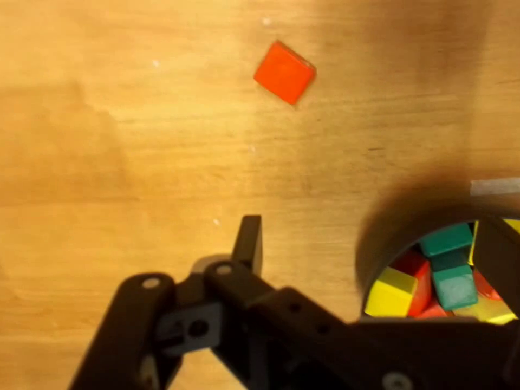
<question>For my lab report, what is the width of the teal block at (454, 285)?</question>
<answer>2.7 cm</answer>
